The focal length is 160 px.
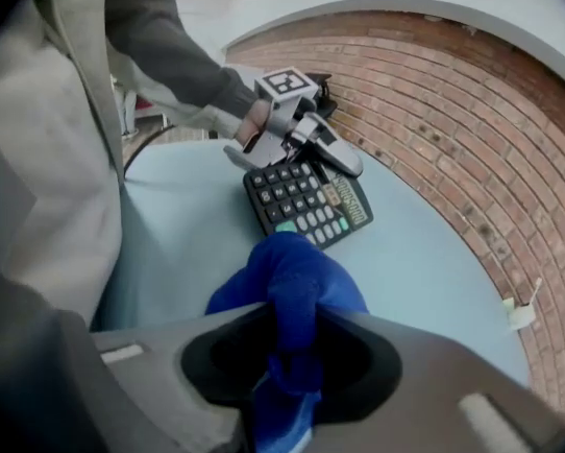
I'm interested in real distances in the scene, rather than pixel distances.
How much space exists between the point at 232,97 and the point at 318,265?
0.201 metres

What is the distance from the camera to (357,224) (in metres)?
0.203

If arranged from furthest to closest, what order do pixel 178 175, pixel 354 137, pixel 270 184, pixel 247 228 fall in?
pixel 354 137
pixel 178 175
pixel 247 228
pixel 270 184

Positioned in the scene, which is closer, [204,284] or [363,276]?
[204,284]

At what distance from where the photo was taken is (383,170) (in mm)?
522

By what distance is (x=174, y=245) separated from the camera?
168 mm

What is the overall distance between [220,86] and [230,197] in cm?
15.1

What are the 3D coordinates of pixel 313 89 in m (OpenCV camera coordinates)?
(0.036, -0.173, 0.159)

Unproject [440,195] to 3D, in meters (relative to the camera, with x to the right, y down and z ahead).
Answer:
(0.558, -0.110, 0.402)

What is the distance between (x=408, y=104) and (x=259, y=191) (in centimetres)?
69.1

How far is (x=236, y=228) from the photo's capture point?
206 mm

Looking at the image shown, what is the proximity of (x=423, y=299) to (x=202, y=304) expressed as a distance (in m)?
0.320

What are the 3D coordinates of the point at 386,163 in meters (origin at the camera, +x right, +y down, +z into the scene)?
(0.432, -0.267, 0.556)

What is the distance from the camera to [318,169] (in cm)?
20.6

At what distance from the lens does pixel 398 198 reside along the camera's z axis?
0.393 metres

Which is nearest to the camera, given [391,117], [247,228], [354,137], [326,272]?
[326,272]

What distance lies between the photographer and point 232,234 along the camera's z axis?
19.9 cm

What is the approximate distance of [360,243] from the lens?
9.42 inches

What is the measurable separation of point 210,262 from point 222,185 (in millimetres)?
137

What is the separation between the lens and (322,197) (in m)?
0.198

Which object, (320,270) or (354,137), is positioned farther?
(354,137)

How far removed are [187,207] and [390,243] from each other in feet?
1.138

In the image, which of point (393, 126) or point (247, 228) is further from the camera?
point (393, 126)
